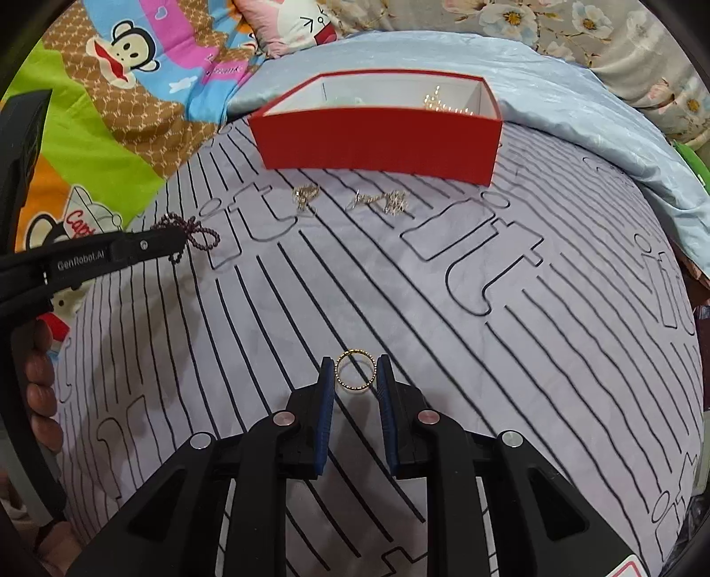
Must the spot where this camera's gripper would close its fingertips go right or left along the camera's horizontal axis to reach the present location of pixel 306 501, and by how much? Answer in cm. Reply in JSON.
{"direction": "left", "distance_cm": 2.7}

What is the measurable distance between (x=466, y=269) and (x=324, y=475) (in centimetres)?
14.7

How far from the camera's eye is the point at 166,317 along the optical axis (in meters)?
0.180

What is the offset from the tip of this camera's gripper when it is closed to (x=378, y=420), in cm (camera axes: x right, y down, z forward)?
(1.0, 2.5, 0.1)

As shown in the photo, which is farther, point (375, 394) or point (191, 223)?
point (191, 223)

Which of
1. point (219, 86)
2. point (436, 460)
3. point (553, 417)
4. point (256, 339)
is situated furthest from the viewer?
point (219, 86)

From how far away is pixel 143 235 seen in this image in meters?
0.122

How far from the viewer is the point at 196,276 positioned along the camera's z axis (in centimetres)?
19.5

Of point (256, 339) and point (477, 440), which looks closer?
point (477, 440)

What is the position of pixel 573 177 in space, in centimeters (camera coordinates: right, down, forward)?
(23.6, -13.2, 20.8)

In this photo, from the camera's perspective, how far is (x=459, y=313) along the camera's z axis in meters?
0.153

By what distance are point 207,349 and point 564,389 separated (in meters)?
0.223

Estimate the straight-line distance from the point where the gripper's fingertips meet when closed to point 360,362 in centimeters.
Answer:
1.8

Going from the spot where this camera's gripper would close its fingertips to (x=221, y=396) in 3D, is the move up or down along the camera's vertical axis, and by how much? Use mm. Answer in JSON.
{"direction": "down", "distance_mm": 23}

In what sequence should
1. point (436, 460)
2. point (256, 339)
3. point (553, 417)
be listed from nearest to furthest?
point (436, 460), point (553, 417), point (256, 339)

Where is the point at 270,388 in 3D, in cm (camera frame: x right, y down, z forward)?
(-4.9, 5.1, 14.5)

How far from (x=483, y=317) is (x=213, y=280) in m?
0.190

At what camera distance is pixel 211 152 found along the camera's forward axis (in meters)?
0.321

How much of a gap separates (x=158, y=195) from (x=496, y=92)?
1.583 feet

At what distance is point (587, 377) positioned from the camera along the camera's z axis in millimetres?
117

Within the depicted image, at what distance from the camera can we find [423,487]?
108 mm

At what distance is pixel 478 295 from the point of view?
0.157 meters

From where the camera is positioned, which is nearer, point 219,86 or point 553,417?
point 553,417

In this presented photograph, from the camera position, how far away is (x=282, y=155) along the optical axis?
0.241 metres

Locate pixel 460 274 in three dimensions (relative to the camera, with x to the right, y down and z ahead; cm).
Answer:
(6.6, -1.5, 16.6)

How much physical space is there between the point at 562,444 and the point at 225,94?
66.4cm

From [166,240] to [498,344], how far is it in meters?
0.210
